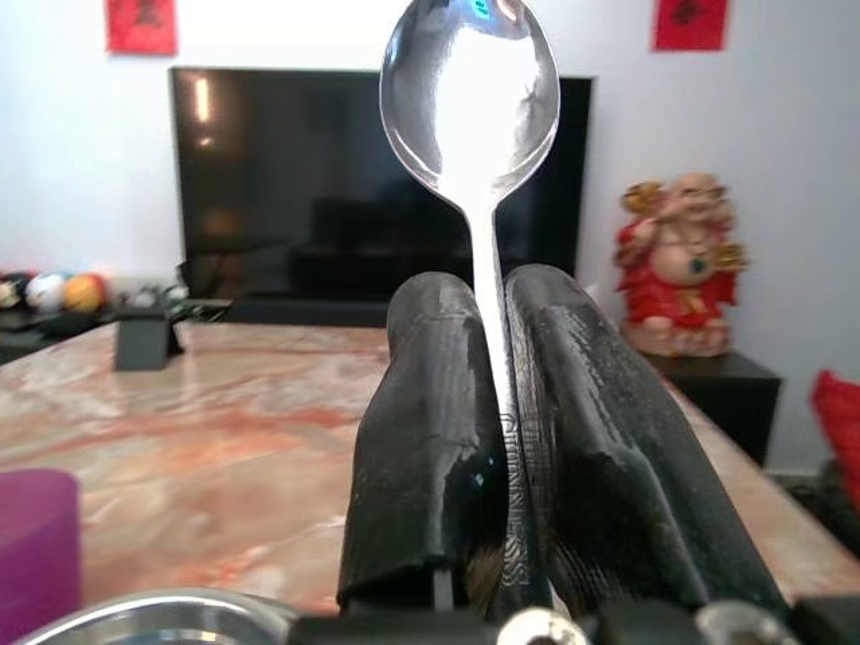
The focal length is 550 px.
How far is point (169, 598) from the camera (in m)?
0.246
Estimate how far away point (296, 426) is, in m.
0.542
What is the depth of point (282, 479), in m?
0.446
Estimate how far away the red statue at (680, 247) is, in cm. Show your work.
Actual size ≈ 43.3 cm
Opposite edges: (680, 178), (680, 354)
Size in pixels = 354 - 178 = 176 px
Distance from the camera = focal length × actual size / size in pixels = 550 × 43.3 / 176 = 135.3 cm
